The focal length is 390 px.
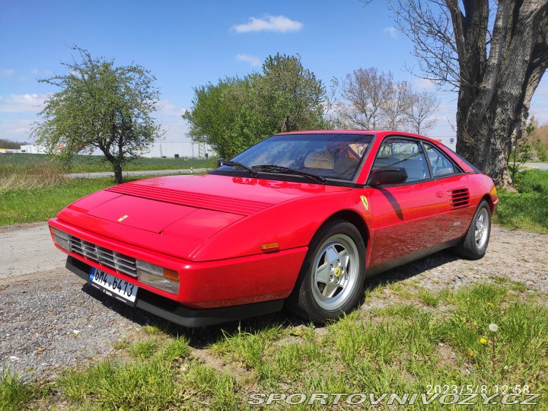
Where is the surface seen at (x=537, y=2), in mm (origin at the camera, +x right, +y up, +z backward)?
(6184, 4756, -9172)

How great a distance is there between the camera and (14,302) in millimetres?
2938

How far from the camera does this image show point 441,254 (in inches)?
191

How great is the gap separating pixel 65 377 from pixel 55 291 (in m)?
1.47

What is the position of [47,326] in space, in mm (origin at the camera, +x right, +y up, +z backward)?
(-1472, -789, -2543)

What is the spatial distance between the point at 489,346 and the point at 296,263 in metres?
1.28

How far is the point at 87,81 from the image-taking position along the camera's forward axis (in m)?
17.1

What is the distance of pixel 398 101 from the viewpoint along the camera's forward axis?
37.3 metres

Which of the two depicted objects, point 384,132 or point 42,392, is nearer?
point 42,392

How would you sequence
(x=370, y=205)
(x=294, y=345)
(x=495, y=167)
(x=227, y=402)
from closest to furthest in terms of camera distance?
(x=227, y=402) < (x=294, y=345) < (x=370, y=205) < (x=495, y=167)

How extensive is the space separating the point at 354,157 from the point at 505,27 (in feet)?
28.7

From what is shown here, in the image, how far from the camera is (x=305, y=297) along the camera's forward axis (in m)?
2.47

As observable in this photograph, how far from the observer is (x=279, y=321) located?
2703 mm

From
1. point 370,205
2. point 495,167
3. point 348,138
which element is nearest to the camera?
point 370,205

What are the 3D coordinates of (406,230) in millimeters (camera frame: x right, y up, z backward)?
(1118, -208, -3293)

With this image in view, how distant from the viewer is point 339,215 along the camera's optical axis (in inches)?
107

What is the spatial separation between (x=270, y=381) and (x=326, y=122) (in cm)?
1659

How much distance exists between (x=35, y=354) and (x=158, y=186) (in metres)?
1.40

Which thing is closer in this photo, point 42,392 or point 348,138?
point 42,392

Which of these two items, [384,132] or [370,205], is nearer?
[370,205]

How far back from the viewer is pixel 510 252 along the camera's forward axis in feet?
16.6

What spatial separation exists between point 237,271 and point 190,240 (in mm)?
303

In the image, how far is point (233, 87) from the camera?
70.2 feet
